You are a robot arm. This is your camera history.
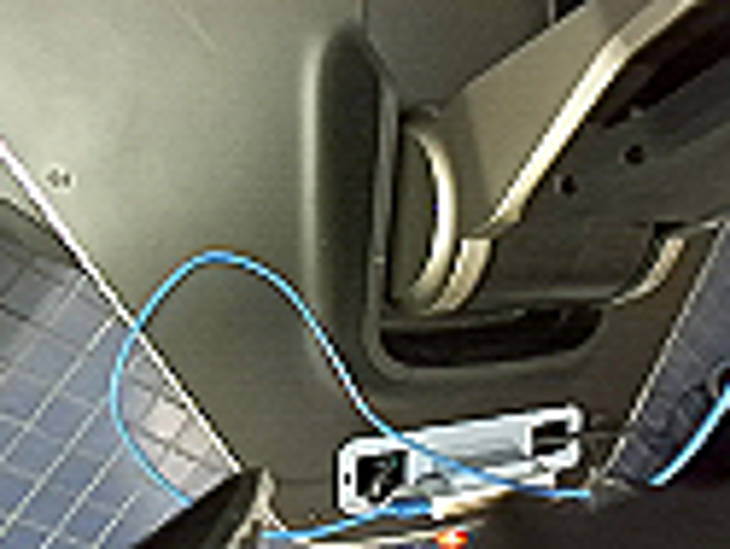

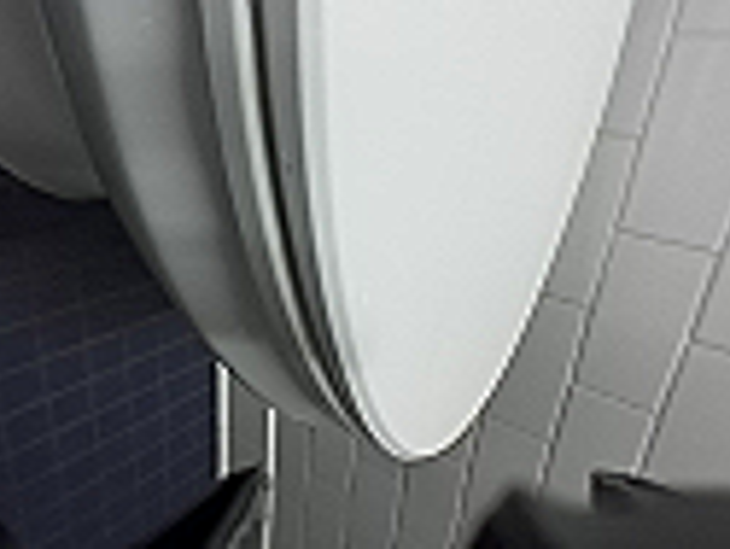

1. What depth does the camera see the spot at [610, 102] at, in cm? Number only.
47.9
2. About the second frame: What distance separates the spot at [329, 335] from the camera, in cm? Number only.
19.9
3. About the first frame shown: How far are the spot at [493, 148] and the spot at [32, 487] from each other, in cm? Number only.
66.9
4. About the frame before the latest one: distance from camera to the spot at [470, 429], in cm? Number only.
40.6
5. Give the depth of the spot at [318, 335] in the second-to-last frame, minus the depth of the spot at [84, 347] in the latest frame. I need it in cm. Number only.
-28.7
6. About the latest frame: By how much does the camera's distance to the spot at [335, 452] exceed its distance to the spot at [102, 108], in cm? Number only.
59.1
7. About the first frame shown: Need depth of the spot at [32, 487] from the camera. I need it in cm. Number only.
61.3
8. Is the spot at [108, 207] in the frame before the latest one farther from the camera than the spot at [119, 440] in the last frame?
no
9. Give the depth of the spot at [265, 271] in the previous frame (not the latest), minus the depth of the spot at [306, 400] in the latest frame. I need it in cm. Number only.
5.8
